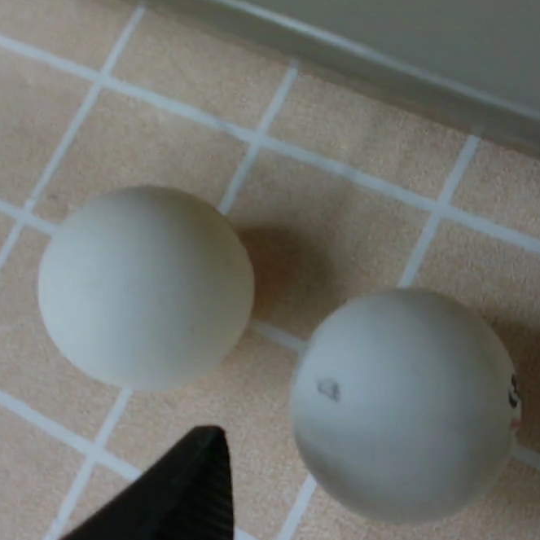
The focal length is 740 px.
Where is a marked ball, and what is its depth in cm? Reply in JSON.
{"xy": [405, 401], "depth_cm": 11.2}
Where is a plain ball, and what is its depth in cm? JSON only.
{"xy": [144, 287], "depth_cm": 13.0}
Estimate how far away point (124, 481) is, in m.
0.159
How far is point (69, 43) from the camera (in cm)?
19.4
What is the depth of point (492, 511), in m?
0.141
